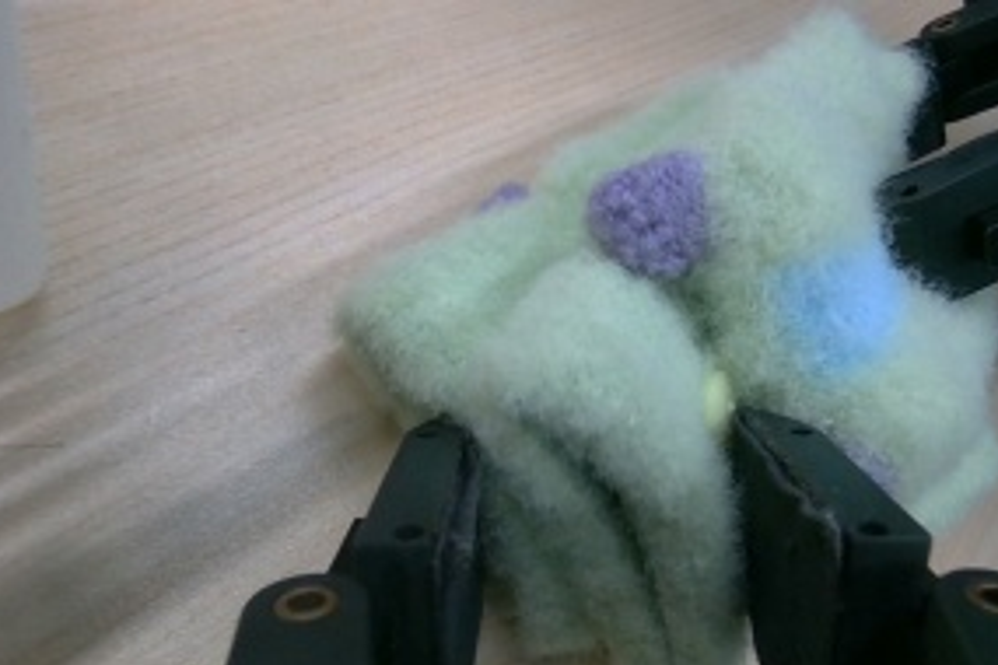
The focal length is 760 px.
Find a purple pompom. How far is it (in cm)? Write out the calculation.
Pixel: (646, 208)
Opposite edges: (642, 161), (653, 276)
Span in pixels = √((653 − 642)² + (276 − 161)²) = 116 px
Physical span ≈ 1.7 cm
Depth = focal length × physical span / span in pixels = 760 × 1.7 / 116 = 11.1 cm
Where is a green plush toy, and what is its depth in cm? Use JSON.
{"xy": [660, 288], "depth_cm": 10.8}
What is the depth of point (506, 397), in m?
0.087
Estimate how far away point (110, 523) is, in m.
0.091
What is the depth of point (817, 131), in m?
0.114
